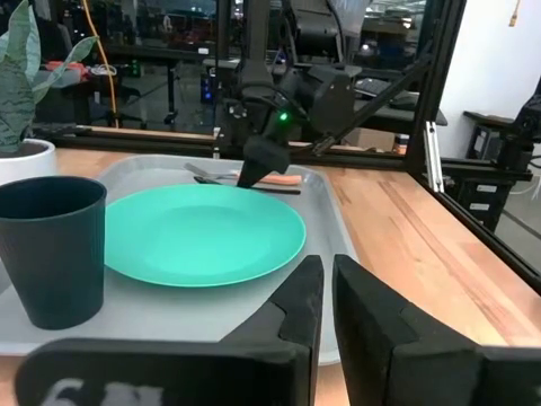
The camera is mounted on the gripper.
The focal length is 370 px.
### In this picture, how far from the camera is the spot at column 278, row 151? (in m) Tell me briefly.
Roughly 0.480 meters.

### Can you tell me which is farther away, the spot at column 218, row 152 or the spot at column 255, row 78? Tell me briefly.
I'd go with the spot at column 218, row 152.

### Give the depth of the spot at column 142, row 84 relative to the camera. (in m) Tell me briefly.
Roughly 3.297 meters.

### need distance the spot at column 278, row 151 to the spot at column 218, row 152
(in m) Tell me briefly.
About 0.294 meters apart.

